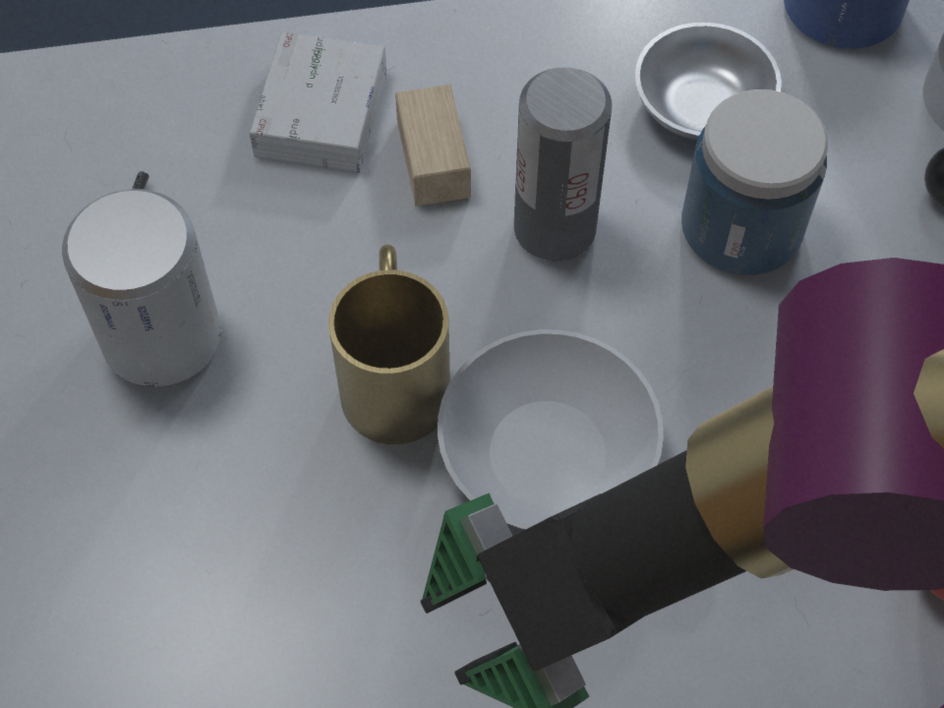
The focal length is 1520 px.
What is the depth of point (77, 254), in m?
0.84
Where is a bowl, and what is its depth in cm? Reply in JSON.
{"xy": [547, 423], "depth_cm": 90.9}
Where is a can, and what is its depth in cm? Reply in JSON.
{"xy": [143, 286], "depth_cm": 83.1}
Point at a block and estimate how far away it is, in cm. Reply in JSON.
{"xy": [433, 145], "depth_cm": 97.3}
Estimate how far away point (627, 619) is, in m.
0.64
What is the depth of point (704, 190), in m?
0.91
